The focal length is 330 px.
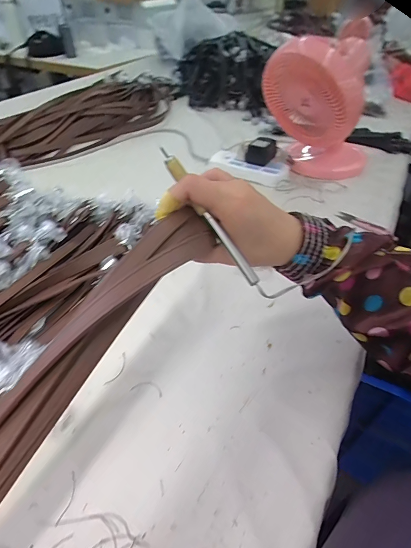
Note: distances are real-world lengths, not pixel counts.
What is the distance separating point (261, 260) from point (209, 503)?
22.4cm

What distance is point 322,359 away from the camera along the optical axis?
405mm

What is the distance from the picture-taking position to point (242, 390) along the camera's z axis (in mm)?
378

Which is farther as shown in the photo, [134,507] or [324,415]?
[324,415]

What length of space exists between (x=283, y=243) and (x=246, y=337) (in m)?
0.19

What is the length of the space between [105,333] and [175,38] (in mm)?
1569

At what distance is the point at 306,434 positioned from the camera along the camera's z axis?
33.9 centimetres

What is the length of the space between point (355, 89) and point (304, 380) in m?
0.55

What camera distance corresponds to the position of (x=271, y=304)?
1.516 ft

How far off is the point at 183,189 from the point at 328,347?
28.5 cm

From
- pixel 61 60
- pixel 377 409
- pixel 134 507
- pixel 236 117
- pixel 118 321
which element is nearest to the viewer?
pixel 118 321

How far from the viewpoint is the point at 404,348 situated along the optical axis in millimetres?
309

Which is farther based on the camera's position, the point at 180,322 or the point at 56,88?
the point at 56,88

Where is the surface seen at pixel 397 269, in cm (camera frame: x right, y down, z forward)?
(17.7, -0.4, 30.3)

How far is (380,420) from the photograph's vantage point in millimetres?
648

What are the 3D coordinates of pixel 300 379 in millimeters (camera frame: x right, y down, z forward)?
(112, 124, 386)

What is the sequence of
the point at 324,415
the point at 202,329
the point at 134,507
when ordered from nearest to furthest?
1. the point at 134,507
2. the point at 324,415
3. the point at 202,329

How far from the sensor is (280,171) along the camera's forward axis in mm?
719

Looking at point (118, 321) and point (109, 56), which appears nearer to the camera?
point (118, 321)

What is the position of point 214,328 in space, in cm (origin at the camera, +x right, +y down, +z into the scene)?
(1.2, 7.4, 44.5)

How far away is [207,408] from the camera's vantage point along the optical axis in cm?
36.3

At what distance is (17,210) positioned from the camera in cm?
55.9

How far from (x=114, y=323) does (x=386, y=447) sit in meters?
0.73
